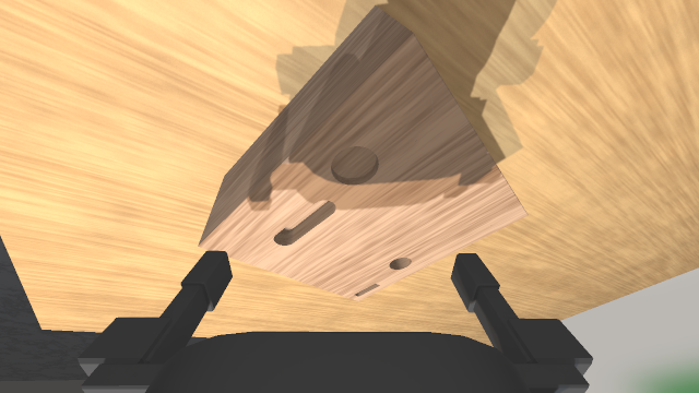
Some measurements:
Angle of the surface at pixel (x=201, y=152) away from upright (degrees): 90
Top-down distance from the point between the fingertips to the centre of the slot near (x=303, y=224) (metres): 0.031
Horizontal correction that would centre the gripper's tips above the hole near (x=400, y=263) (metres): 0.100
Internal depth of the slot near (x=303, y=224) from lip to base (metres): 0.014
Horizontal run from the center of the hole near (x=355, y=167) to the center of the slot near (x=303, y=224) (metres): 0.054
